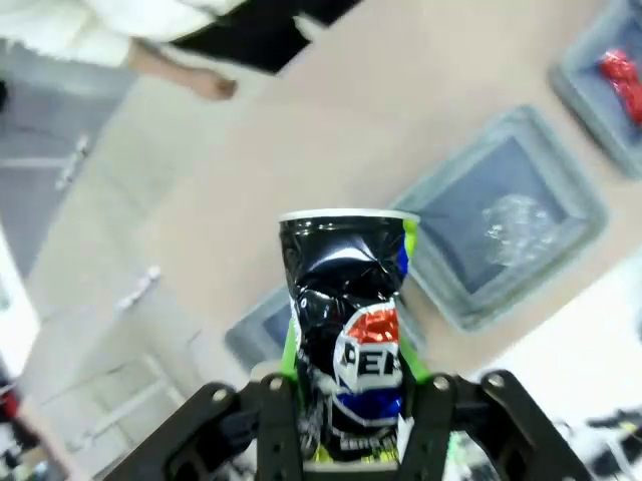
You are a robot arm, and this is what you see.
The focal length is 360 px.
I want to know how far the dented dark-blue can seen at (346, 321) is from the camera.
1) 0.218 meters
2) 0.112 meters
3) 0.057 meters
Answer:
2
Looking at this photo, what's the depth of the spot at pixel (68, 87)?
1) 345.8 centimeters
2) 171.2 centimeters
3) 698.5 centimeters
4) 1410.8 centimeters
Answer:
2
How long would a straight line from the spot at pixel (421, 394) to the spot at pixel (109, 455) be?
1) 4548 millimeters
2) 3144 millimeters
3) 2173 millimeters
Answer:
2
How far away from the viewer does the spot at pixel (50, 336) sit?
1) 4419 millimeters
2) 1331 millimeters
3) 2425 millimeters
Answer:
3
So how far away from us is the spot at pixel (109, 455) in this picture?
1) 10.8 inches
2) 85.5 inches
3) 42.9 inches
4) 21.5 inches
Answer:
2
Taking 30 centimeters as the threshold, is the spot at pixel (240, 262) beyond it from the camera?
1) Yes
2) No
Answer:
1
